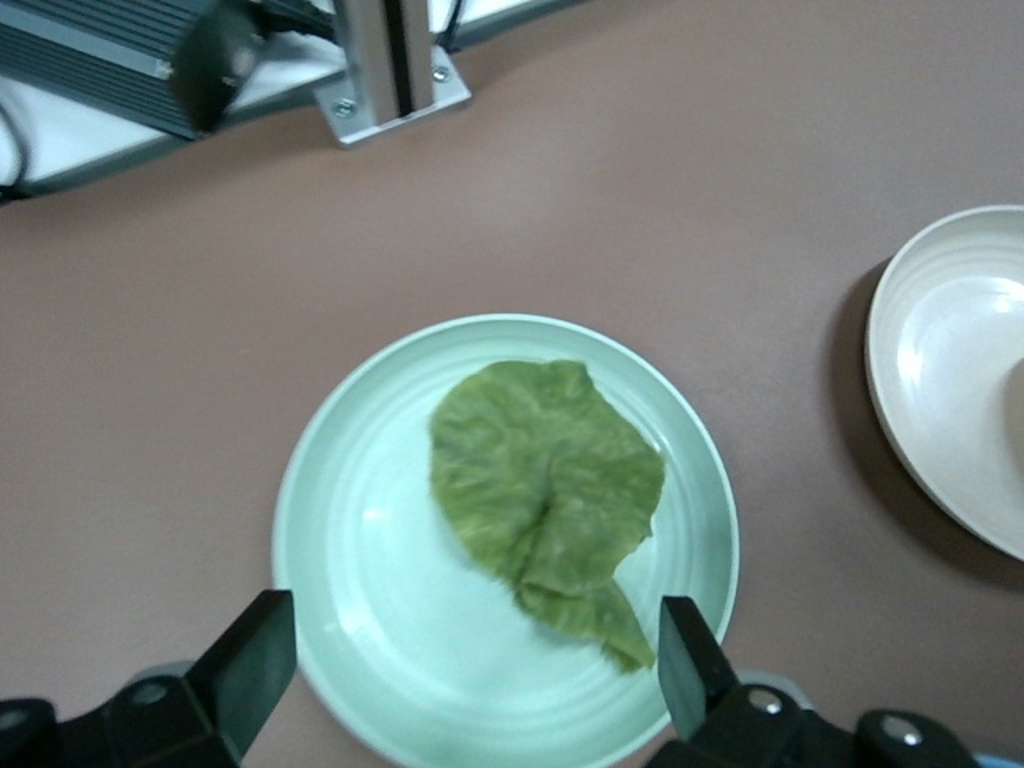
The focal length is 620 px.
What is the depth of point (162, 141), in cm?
34.0
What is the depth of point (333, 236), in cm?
33.1
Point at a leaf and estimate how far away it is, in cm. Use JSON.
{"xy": [546, 480], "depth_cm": 28.5}
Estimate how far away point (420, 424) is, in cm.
29.7
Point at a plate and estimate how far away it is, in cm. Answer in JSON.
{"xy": [948, 304], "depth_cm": 34.0}
